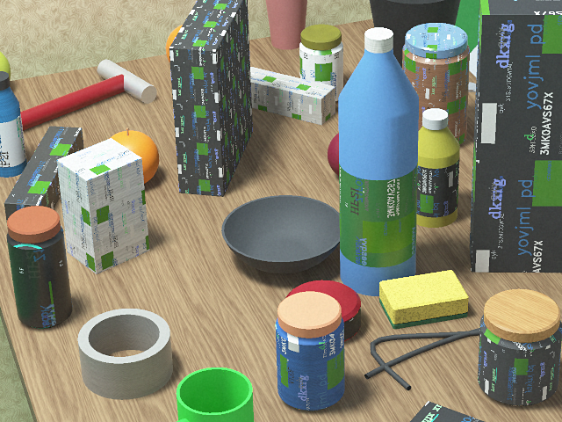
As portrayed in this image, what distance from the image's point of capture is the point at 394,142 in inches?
68.88

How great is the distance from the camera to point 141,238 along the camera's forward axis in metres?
1.930

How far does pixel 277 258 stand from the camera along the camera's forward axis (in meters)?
1.919

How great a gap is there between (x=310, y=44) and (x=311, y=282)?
48.6cm

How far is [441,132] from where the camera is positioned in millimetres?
1922

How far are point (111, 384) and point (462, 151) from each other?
2.140 feet

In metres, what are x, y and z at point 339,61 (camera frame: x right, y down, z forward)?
(0.080, -0.205, 2.216)

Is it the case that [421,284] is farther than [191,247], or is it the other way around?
[191,247]

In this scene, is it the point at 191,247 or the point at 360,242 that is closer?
the point at 360,242

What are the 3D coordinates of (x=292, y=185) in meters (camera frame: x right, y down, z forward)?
(0.015, -0.032, 2.066)

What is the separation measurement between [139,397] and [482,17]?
0.542m

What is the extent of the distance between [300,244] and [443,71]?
30.8 centimetres

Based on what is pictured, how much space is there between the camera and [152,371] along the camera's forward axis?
5.581 ft

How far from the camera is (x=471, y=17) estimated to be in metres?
4.534

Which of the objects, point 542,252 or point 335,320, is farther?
point 542,252

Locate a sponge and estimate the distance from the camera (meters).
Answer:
[423,299], 1.796 meters

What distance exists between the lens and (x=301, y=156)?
2.127 metres

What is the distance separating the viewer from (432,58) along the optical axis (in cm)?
205.4
